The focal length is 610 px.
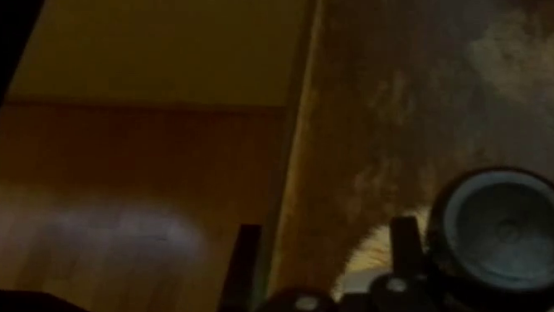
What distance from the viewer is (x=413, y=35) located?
25.0 centimetres

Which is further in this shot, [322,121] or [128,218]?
[128,218]

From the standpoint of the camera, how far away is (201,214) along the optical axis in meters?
1.239

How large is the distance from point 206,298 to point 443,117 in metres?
0.987

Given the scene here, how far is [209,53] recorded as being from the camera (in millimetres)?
1157

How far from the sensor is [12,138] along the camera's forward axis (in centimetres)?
144.7

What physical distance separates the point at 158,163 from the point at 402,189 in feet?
3.728

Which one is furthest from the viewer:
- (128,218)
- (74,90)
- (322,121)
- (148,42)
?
(74,90)

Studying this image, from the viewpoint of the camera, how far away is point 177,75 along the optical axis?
125.2 centimetres

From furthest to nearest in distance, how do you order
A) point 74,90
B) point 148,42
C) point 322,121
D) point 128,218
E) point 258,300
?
point 74,90 > point 128,218 > point 148,42 > point 322,121 > point 258,300

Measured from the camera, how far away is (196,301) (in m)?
1.157

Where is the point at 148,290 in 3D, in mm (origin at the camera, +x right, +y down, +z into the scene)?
(-238, 253, 1191)

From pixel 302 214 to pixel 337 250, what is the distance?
0.064 feet

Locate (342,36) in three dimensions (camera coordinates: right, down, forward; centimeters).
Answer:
(2.8, -5.0, 25.8)

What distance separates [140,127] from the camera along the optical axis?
1370 millimetres

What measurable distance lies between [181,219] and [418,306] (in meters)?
1.157

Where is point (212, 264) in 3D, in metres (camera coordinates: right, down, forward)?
(-0.119, 0.206, 1.183)

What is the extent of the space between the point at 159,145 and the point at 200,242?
0.246m

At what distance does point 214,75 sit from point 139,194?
0.293 metres

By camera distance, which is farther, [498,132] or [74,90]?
[74,90]

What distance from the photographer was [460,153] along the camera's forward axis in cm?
21.9

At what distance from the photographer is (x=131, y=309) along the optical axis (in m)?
1.179
